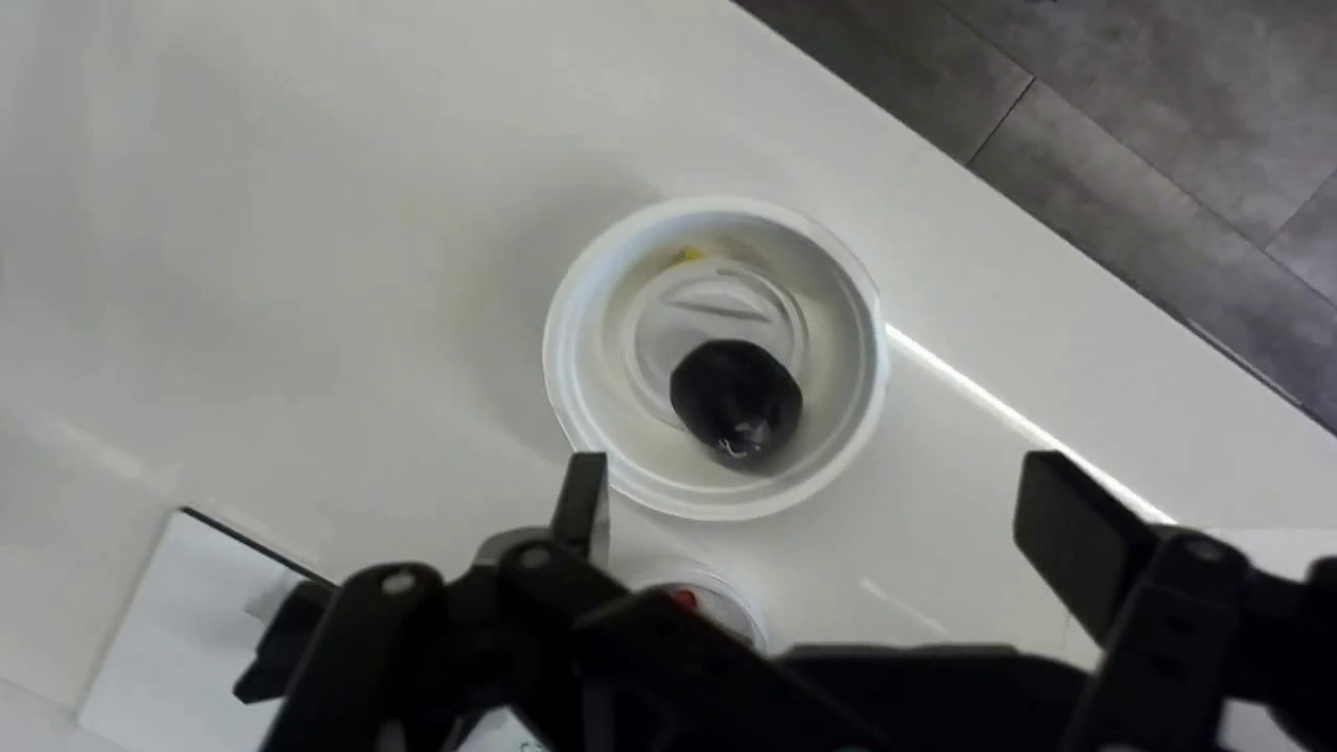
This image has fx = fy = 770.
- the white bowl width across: 15 centimeters
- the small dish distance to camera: 42 centimeters
